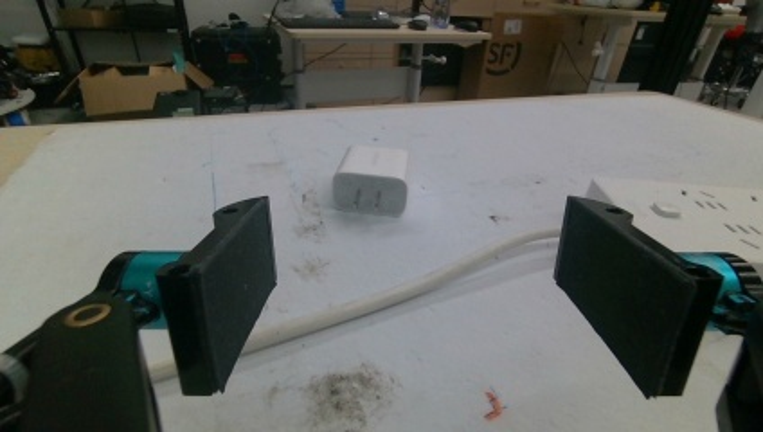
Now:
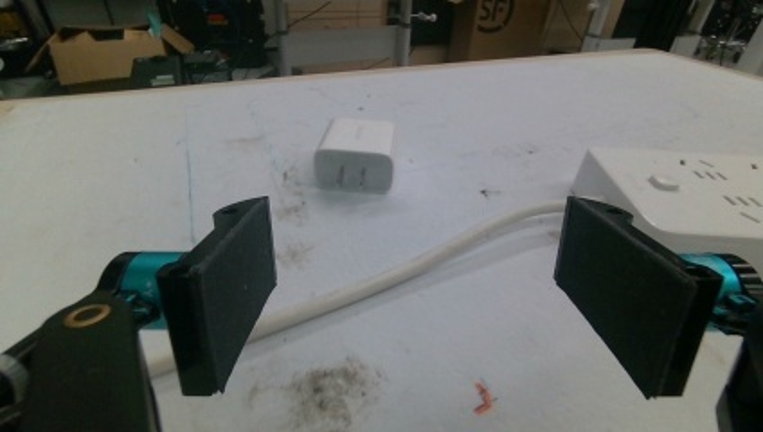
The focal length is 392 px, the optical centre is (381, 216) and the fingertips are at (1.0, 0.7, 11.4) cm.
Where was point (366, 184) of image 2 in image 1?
[381, 206]
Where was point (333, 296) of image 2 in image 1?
[349, 306]
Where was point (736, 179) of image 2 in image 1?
[737, 209]
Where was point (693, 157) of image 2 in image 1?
[694, 188]
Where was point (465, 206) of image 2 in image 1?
[475, 229]
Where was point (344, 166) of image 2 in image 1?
[361, 189]
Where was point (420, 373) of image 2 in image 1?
[432, 380]
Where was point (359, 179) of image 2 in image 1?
[374, 201]
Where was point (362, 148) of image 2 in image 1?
[378, 172]
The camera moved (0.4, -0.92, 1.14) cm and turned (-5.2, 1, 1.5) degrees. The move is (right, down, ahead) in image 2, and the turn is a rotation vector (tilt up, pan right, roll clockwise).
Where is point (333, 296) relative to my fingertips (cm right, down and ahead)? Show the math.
Same point in image 1: (349, 306)
Lens distortion: small
With the camera's turn undone = (349, 306) rotated by (5.2, -1, -1.5) degrees = (345, 270)
Shift in y = 270 - 296 = -26 px
Pixels from centre = 270 - 216 = 54 px
Depth = (focal length · move down - pixels from centre · move ahead) / shift = (392 · (-0.92) - 54 · 1.14) / (-26) = (-360.64 - 61.56) / (-26) = -422.2 / (-26) = 16.2 cm
Right of the camera = (x - centre x) · depth / focal length = (333 - 381) · 16.2 / 392 = -2.0 cm
Down from the camera = (y - centre y) · depth / focal length = (296 - 216) · 16.2 / 392 = 3.3 cm
Offset = (right, down, depth) - fingertips = (-2.0, 3.3, 16.2) - (1.0, 0.7, 11.4) = (-3.0, 2.6, 4.8) cm
If I closed now, would that point be between the fingertips? no
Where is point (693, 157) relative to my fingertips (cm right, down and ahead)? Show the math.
Same point in image 1: (694, 188)
Lens distortion: small, but there's too little parallax to triangulate reliably
Depth by eye ≈ 23.6 cm
Right of the camera ≈ 19.0 cm
Down from the camera ≈ -3.6 cm
Offset = (right, down, depth) - fingertips = (19.0, -3.6, 23.6) - (1.0, 0.7, 11.4) = (18.0, -4.3, 12.2) cm
If I closed now, would that point be between the fingertips? no
